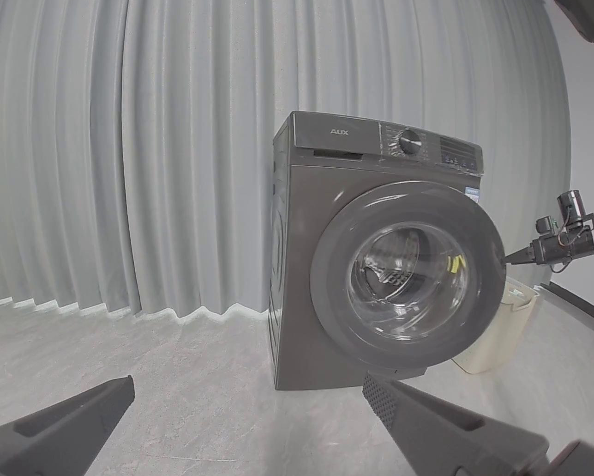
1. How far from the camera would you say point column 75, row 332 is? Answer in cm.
78.2 centimetres
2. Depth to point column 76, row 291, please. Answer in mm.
903 millimetres
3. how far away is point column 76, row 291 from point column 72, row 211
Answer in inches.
17.5 inches
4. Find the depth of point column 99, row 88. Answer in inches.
28.9 inches
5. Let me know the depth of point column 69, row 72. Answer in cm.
66.9 centimetres
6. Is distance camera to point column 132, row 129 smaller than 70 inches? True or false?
true
